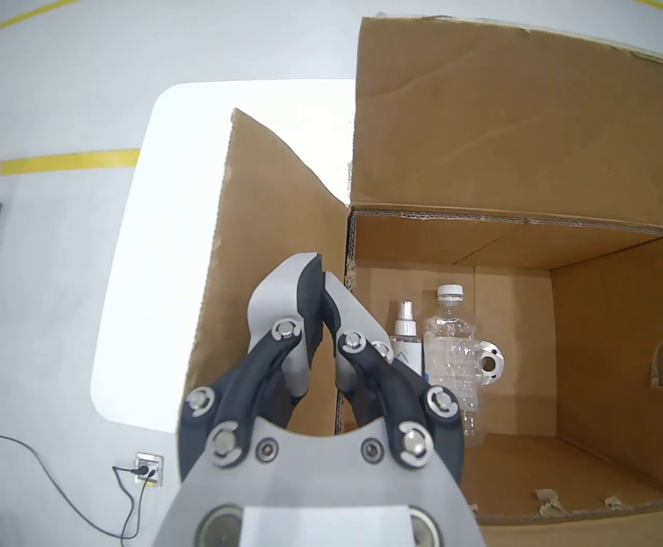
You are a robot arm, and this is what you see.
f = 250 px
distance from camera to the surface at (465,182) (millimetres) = 186
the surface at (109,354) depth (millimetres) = 365
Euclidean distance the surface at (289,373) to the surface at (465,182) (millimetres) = 189
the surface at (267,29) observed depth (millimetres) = 1264
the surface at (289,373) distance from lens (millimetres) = 88
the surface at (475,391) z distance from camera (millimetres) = 278
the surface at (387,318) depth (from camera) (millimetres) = 346
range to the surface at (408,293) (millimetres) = 350
